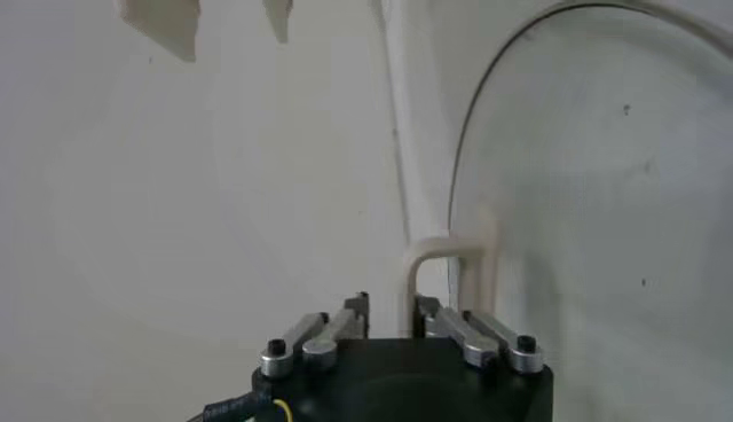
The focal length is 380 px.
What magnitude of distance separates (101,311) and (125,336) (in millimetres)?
49

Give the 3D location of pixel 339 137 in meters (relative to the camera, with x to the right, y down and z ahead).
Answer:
(-0.043, -0.110, 0.537)

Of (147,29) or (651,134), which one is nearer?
(651,134)

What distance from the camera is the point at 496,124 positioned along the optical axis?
239 millimetres

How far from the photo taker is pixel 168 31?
0.668ft

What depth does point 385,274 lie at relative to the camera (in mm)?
566

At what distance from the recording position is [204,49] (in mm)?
504

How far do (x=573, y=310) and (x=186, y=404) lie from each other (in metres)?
0.579

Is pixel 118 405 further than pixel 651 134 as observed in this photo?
Yes

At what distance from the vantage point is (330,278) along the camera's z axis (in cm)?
55.8

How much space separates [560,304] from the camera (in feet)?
0.645

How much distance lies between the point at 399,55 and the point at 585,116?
0.346 metres

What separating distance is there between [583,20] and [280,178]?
440 millimetres

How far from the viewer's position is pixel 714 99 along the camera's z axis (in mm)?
108

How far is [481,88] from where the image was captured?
251 mm

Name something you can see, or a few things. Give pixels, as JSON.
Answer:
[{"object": "glass", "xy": [596, 206]}, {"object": "cream bar handle", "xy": [441, 245]}]

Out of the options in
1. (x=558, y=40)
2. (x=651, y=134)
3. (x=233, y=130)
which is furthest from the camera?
(x=233, y=130)

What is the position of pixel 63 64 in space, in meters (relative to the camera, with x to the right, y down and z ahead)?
(-0.400, -0.195, 0.486)
